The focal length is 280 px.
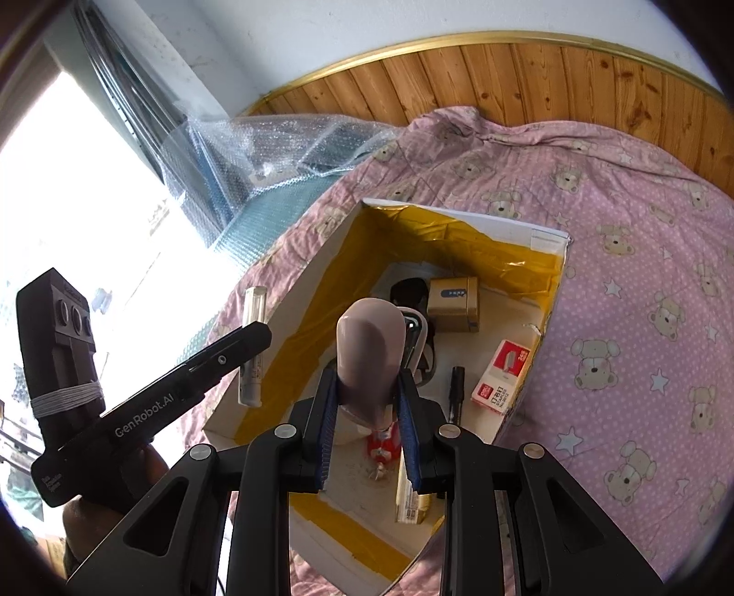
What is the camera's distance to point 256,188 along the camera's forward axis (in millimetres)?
787

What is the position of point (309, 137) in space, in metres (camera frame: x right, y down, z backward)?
(-0.135, -0.421, -0.618)

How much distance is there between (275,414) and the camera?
30.6 cm

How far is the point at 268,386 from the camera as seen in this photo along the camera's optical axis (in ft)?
0.939

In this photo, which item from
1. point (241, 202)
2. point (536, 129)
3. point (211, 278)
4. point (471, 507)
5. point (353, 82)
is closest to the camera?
point (471, 507)

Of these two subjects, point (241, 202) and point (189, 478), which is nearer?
point (189, 478)

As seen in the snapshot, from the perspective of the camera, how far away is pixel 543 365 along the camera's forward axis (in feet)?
0.804

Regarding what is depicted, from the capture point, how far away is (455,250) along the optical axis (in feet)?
0.950

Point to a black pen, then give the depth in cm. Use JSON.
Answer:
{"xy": [455, 390], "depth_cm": 26.3}

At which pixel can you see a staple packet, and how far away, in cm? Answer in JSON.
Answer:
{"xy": [503, 376], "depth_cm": 24.5}

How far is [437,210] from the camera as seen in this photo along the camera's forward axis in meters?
0.250

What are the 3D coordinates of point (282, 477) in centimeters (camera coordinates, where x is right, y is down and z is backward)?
(-2.2, 4.7, -6.4)

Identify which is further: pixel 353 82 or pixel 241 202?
pixel 241 202

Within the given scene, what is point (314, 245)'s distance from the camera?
46.4 centimetres

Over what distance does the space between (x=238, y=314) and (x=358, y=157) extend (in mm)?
414

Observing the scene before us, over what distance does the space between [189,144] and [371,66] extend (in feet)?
2.155

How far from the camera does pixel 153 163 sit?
67.3cm

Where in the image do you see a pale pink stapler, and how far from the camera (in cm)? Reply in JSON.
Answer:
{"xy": [370, 353], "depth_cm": 10.7}

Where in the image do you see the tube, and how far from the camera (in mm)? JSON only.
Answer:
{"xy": [251, 388], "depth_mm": 168}

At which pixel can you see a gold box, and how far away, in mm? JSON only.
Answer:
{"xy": [453, 305], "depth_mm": 274}

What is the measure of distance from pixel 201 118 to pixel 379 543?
1.070 metres

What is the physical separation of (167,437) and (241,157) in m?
0.763
